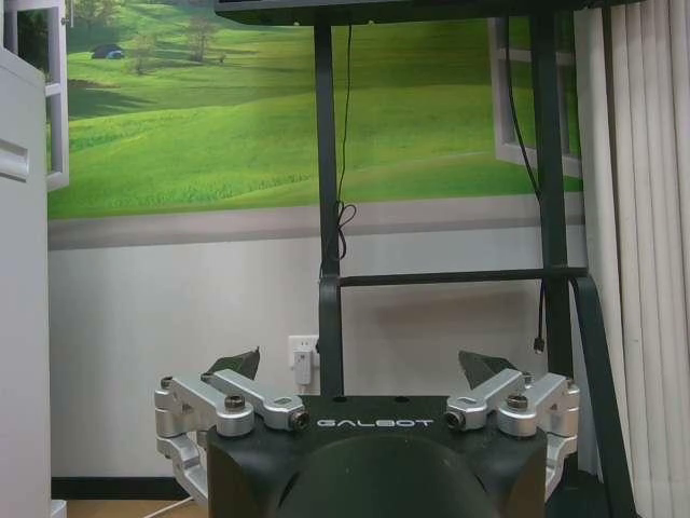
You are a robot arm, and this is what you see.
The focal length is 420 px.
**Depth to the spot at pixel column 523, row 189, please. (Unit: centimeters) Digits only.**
109

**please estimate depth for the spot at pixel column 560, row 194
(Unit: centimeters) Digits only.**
96

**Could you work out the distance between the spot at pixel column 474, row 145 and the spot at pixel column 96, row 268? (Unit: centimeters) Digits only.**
108

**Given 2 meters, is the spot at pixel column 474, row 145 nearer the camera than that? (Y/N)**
Y

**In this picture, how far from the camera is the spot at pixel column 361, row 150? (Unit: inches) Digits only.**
44

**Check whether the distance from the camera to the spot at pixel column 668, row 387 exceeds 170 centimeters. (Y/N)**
N

